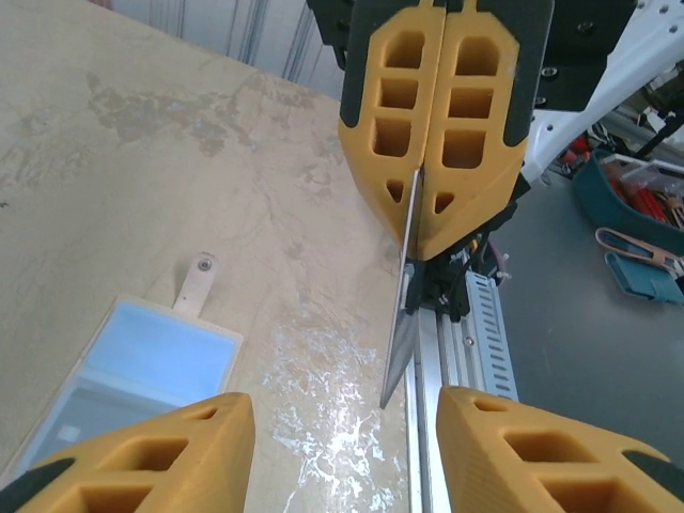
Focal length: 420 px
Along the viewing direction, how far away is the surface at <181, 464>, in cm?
That's 6.2 cm.
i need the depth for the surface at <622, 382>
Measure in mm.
It's about 499 mm away.
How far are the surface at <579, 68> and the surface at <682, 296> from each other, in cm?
Close to 67.0 cm.
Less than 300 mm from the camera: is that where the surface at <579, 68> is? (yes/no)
Yes.
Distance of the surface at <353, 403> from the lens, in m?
Roughly 0.355 m.
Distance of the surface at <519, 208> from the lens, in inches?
The surface at <519, 208> sits about 25.7 in away.
